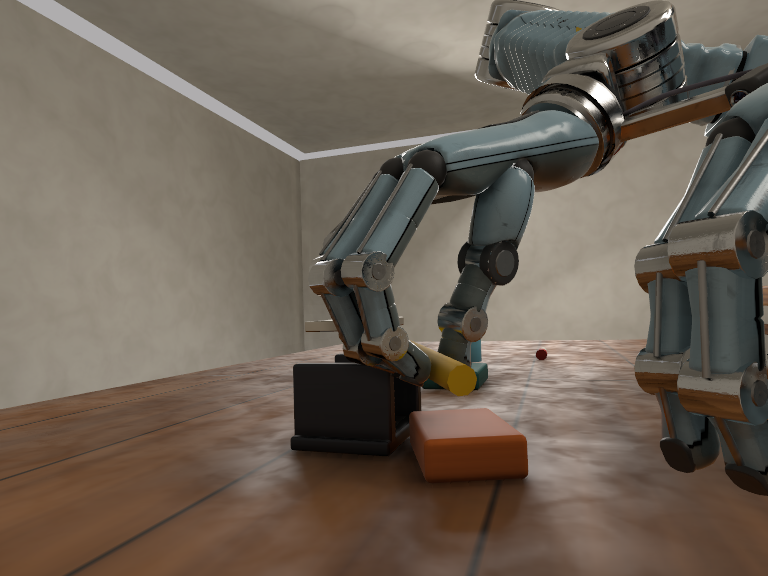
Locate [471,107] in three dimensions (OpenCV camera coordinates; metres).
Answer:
(1.285, -2.651, 7.372)

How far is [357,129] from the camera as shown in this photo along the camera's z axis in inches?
319.71

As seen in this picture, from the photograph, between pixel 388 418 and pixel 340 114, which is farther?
pixel 340 114

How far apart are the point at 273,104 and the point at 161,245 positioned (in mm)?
2643

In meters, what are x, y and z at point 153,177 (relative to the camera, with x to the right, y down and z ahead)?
(-2.617, -1.254, 5.698)

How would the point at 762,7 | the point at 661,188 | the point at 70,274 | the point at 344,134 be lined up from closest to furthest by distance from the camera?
the point at 70,274
the point at 762,7
the point at 661,188
the point at 344,134

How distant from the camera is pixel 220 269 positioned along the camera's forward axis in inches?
267.17

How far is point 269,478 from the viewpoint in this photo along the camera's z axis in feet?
0.792

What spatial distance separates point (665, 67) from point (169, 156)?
642.5 cm

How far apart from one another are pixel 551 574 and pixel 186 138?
6883 mm

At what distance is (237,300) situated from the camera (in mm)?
7123

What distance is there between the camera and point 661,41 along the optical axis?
12.00 inches

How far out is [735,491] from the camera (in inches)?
8.13

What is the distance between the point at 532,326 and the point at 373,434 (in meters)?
7.802

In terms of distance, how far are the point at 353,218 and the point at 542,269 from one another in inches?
309.05

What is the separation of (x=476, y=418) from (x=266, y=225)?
7.984m

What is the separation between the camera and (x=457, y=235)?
26.668 feet

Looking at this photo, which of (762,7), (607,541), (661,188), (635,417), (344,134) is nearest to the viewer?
(607,541)

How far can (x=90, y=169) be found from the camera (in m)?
4.913

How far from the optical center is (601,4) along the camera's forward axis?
4.926 metres

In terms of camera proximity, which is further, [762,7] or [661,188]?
[661,188]

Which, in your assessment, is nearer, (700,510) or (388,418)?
(700,510)

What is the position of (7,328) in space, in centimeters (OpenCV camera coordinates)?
(-307.3, 33.1, 409.8)
